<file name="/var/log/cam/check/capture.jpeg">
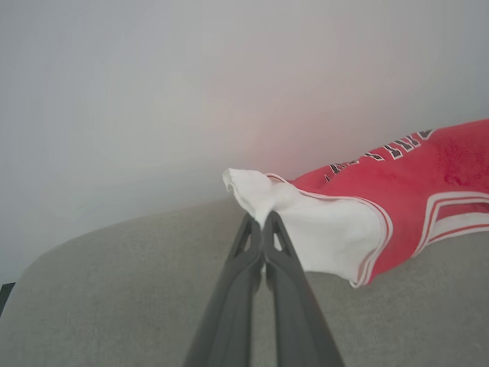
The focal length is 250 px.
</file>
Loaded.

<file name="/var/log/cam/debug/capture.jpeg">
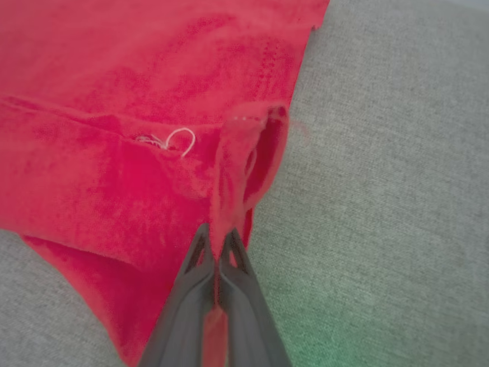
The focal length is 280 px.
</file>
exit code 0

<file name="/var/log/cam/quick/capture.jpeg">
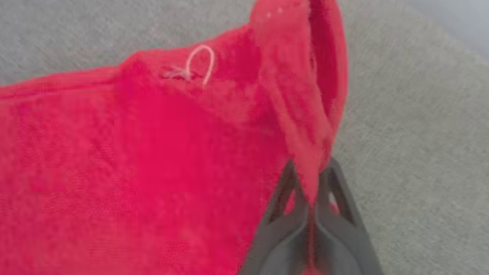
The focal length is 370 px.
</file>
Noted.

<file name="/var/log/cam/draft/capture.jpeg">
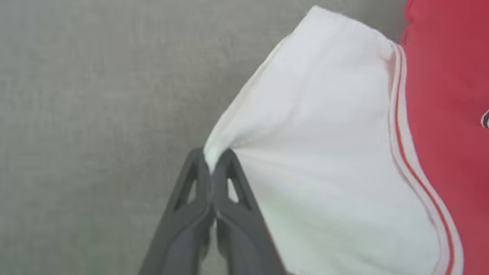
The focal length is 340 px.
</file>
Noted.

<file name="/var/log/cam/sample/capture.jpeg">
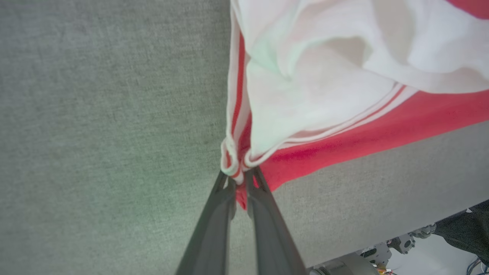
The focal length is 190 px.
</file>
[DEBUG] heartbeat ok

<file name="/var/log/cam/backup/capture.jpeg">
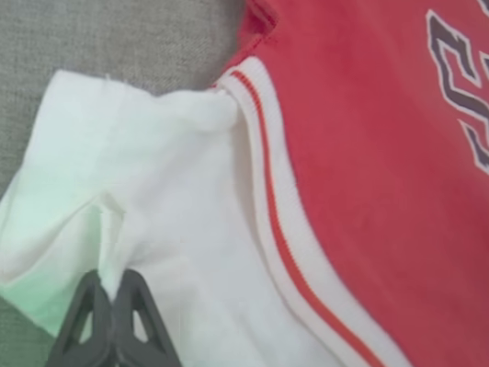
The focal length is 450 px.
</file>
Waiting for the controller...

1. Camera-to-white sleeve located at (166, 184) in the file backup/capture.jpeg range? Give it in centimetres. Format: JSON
{"result_cm": 11.6}
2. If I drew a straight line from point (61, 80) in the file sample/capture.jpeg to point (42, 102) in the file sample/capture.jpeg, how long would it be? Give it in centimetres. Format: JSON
{"result_cm": 1.6}
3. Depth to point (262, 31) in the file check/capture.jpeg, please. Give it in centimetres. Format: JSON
{"result_cm": 29.7}
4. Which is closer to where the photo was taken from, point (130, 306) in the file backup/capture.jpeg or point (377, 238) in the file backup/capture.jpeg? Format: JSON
{"result": "point (130, 306) in the file backup/capture.jpeg"}
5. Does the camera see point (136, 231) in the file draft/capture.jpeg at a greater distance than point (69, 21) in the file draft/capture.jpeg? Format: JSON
{"result": false}
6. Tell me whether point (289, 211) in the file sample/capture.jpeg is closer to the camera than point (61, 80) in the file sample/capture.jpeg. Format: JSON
{"result": false}
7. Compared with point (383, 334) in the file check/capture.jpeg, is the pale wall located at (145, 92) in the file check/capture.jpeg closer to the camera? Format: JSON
{"result": false}
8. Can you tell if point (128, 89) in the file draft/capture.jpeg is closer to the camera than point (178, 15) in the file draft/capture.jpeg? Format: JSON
{"result": true}
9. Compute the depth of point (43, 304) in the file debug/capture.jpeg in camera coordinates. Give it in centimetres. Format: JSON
{"result_cm": 10.0}
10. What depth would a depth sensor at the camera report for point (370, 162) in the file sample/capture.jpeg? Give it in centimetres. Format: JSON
{"result_cm": 15.0}
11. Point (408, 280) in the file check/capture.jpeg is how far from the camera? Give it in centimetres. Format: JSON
{"result_cm": 21.3}
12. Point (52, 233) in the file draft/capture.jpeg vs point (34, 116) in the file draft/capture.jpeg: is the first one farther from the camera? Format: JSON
{"result": false}
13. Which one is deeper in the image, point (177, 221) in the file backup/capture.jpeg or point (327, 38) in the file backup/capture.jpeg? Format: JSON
{"result": "point (327, 38) in the file backup/capture.jpeg"}
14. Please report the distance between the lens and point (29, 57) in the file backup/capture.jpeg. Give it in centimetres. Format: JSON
{"result_cm": 12.1}
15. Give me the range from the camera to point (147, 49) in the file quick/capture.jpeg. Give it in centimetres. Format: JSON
{"result_cm": 22.1}
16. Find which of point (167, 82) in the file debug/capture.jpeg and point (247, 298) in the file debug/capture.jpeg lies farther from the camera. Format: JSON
{"result": "point (167, 82) in the file debug/capture.jpeg"}
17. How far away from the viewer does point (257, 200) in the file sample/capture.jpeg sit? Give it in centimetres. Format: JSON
{"result_cm": 7.4}
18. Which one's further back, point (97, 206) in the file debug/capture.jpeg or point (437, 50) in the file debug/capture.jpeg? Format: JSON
{"result": "point (437, 50) in the file debug/capture.jpeg"}
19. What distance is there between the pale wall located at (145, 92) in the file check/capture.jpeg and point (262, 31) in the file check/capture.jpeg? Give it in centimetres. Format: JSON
{"result_cm": 16.4}
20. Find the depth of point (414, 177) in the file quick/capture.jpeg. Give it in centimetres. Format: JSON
{"result_cm": 18.1}
